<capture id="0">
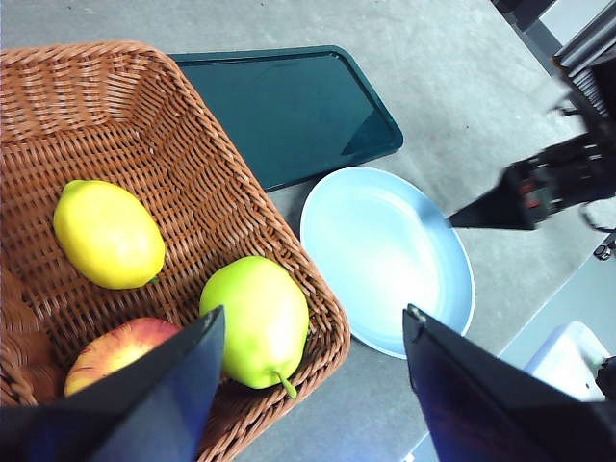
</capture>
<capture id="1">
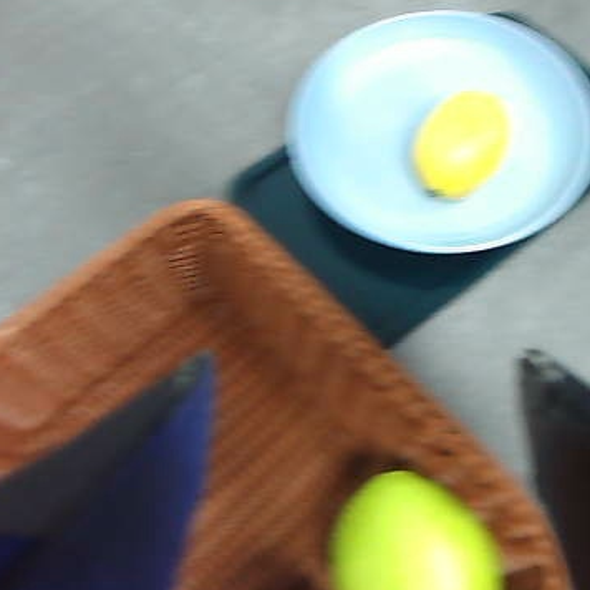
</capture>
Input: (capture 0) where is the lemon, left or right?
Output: left
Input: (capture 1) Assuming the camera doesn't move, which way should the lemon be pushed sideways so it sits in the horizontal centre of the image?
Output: left
